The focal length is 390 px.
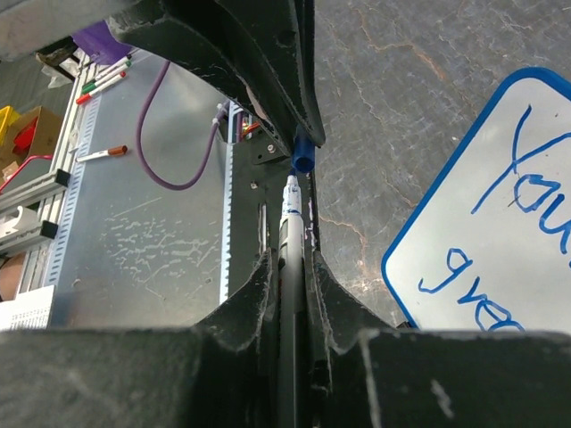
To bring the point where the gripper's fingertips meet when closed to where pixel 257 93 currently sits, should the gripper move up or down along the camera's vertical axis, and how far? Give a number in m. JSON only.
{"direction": "up", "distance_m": 0.071}

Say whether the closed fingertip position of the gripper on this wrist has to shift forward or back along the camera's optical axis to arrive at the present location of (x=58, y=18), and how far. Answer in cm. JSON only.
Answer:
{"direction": "back", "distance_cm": 7.4}

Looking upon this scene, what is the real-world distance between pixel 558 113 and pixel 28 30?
0.233 m

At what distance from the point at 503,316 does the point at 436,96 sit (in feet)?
0.870

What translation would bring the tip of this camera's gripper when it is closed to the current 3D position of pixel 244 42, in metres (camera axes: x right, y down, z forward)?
(-0.020, -0.087, 0.007)

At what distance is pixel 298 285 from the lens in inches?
4.23

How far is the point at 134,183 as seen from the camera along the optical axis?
64.0 cm

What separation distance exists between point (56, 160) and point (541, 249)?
2.840ft

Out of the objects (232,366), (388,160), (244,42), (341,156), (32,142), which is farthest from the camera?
(32,142)

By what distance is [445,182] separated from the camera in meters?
0.274

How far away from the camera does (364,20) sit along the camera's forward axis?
521 mm

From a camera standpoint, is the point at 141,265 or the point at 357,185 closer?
the point at 357,185

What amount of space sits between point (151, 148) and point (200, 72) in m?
0.536

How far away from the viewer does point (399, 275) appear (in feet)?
1.088

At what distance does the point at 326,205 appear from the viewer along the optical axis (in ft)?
1.447

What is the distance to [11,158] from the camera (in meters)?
2.613

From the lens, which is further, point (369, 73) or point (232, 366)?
point (369, 73)

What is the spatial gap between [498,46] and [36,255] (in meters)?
0.788

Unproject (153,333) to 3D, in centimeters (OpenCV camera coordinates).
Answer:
(-1.2, 1.1, 3.4)

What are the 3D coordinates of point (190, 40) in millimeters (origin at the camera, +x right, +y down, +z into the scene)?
(-33, -60, 134)

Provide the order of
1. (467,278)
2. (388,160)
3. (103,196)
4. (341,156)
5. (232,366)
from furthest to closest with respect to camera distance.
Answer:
(103,196)
(341,156)
(388,160)
(467,278)
(232,366)

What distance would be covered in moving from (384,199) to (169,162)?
36.0 centimetres

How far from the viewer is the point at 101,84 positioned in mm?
825

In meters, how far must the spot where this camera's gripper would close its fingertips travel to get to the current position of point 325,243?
0.277

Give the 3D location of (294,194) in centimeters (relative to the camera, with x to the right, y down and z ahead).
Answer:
(0.4, -0.8, 17.1)

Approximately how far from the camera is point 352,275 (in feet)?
1.290

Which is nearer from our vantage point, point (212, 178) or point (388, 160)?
point (388, 160)
